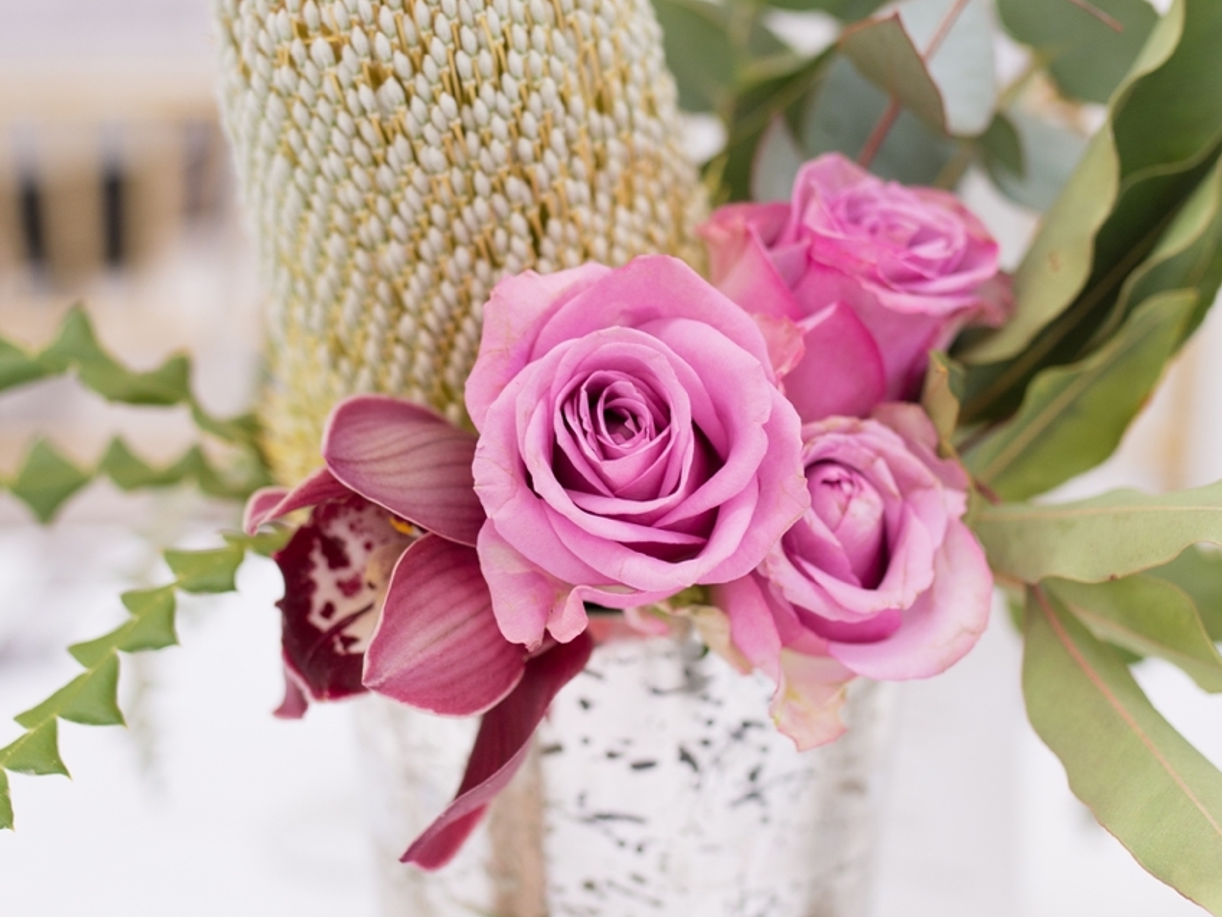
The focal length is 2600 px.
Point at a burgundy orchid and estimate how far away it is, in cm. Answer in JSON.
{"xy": [406, 595], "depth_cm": 44.6}
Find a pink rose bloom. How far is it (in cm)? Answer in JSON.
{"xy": [625, 441], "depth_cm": 43.8}
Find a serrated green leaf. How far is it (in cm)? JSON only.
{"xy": [1143, 141], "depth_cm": 51.5}
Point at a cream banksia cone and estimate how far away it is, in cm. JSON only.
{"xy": [432, 88], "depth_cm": 45.5}
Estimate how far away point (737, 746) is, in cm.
49.3
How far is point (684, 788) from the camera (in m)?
0.49
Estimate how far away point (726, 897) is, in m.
0.51
